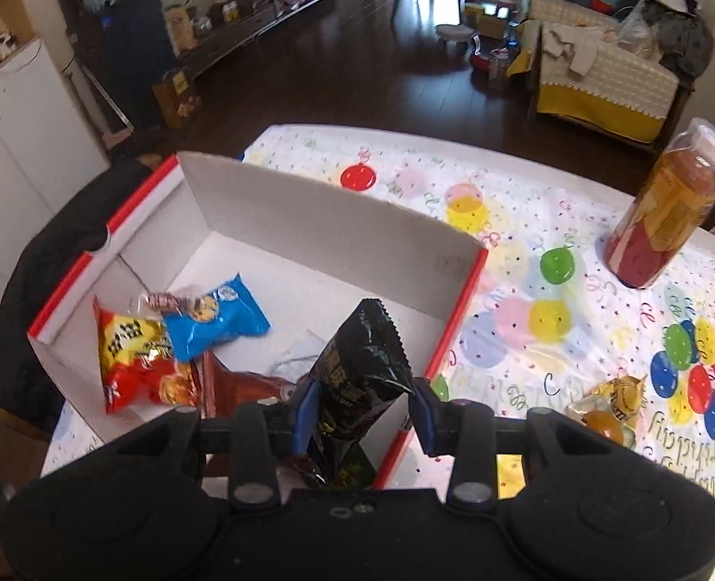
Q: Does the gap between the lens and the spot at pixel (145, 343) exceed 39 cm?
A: No.
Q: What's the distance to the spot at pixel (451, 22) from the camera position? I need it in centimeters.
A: 261.5 cm.
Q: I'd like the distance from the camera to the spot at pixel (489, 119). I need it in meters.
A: 1.712 m.
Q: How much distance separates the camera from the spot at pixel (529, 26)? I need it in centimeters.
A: 159.7 cm.
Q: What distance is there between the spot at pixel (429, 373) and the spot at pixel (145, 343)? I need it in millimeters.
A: 206 mm.
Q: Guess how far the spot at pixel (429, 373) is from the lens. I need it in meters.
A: 0.181 m.
